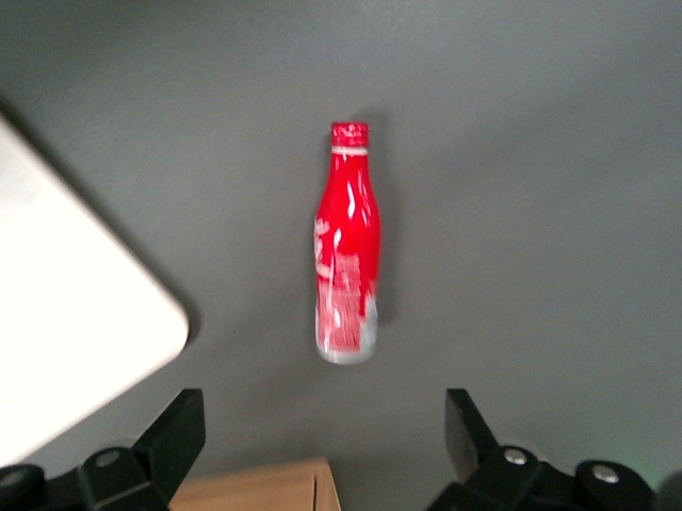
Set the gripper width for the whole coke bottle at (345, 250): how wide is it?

about 53 mm

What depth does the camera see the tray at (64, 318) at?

about 360 mm

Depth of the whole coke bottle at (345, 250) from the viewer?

about 312 mm

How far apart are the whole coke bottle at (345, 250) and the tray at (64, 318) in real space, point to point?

about 261 mm

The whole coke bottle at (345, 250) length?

about 194 mm

